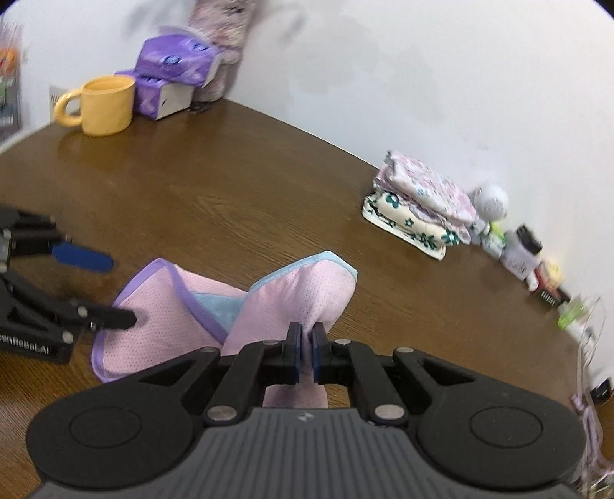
**Question:** How far into the scene is point (x=158, y=318), counting from the camera, in inches? Roughly is fine.
**Answer:** roughly 9 inches

**Question:** I need the actual distance from point (x=269, y=164) to the clutter at (x=534, y=261), not the on-screen one. Answer in inches. Roughly is fine.
**Answer:** roughly 25 inches

**Question:** From this vantage point, how far off is point (x=288, y=99), in inches? Roughly is fine.
**Answer:** roughly 22 inches

**Question:** Has the clutter at (x=534, y=261) got more than 10 inches of space between it and the camera? Write 1 for yes and 0 for no.
**Answer:** 1

